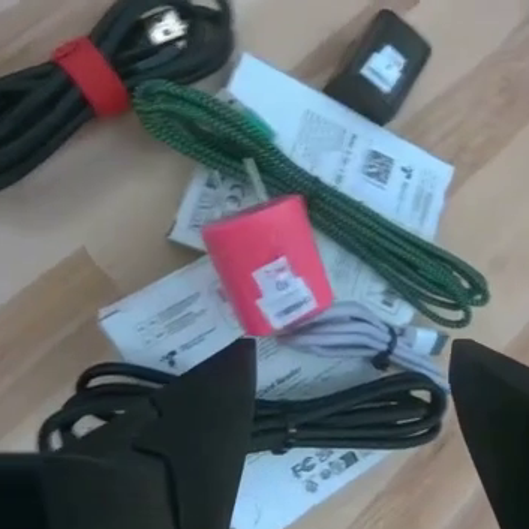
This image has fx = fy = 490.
the black adapter at (382, 66) depth (from camera)	206 mm
the red strap at (78, 57) depth (from camera)	167 mm
grip width for the red strap at (78, 57)	13 mm
